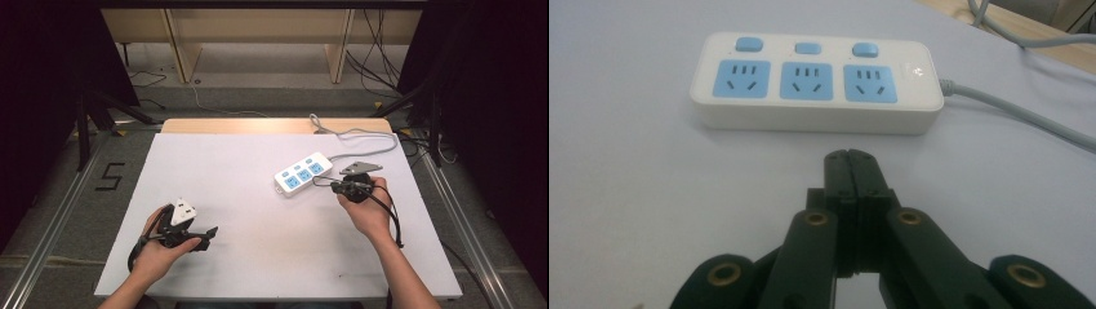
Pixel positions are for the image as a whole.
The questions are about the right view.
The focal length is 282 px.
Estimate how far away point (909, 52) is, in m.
0.210
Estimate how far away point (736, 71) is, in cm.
18.7
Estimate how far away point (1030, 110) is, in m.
0.230
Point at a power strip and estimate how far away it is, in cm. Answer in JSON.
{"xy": [816, 84], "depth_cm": 18.6}
